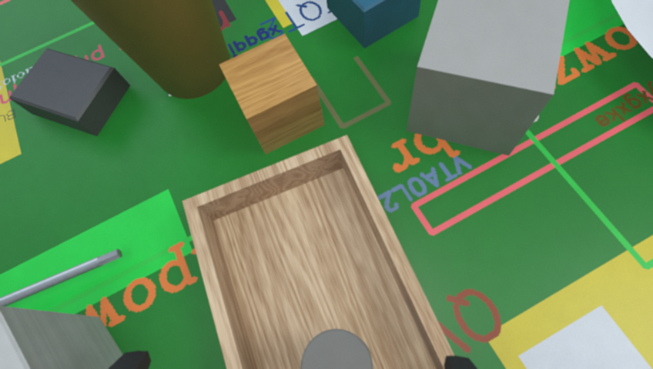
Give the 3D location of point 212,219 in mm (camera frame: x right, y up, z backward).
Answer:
(-58, -18, -201)

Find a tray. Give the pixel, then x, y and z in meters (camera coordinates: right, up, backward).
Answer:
[309, 265], at (-0.008, -0.039, -0.190)

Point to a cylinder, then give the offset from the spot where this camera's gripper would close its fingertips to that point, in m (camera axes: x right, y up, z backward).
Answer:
(336, 351), offset (0.012, 0.001, -0.004)

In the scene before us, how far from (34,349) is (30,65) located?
0.206 m

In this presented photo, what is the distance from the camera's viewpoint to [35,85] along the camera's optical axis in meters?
0.229

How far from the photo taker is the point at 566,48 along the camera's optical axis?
22.6 centimetres

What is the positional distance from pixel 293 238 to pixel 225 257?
3.5cm

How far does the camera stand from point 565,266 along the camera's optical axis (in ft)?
0.595

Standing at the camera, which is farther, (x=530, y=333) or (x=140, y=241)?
(x=140, y=241)

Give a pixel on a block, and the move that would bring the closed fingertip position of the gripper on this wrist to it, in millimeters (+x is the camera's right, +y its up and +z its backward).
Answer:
(487, 71), offset (75, 99, -42)

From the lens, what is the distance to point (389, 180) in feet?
0.675

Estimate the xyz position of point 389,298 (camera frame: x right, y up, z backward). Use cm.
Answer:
(2.9, -5.2, -18.1)

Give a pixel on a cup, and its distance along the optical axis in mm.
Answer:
[166,40], 189 mm

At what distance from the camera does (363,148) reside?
21.4 cm

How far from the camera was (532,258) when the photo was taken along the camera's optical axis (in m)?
0.184

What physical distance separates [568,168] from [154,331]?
0.715ft

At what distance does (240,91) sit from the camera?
191 millimetres

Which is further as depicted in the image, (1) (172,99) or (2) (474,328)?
(1) (172,99)

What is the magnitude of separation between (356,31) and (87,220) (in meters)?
0.185

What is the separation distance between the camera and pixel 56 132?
0.239 meters

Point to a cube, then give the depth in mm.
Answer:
[275,92], 189 mm
